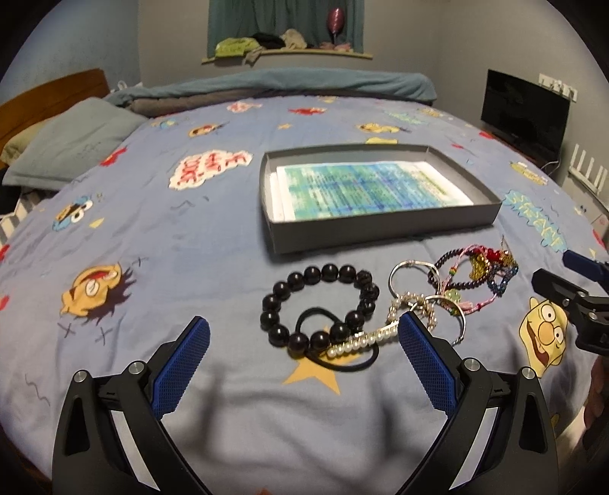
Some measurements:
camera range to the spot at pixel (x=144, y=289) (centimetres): 18.9
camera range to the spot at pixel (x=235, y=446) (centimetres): 10.3
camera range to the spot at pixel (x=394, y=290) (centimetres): 18.4
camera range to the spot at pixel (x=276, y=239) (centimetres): 20.4
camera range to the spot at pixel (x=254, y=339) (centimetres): 15.7
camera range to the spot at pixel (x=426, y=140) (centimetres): 49.2
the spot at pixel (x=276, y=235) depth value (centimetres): 20.2
